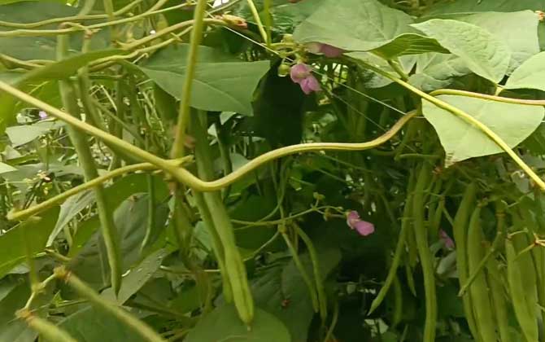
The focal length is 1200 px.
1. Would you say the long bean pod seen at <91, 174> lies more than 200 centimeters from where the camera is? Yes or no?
No
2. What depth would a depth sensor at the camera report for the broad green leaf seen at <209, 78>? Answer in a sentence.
Seen from the camera, the broad green leaf seen at <209, 78> lies at a depth of 86.8 centimeters.
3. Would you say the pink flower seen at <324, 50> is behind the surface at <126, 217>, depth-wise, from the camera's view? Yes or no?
No
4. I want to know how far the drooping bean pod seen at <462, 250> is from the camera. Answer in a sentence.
From the lens, the drooping bean pod seen at <462, 250> is about 93.2 centimeters away.
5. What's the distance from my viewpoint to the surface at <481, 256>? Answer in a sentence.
Seen from the camera, the surface at <481, 256> lies at a depth of 93.1 centimeters.
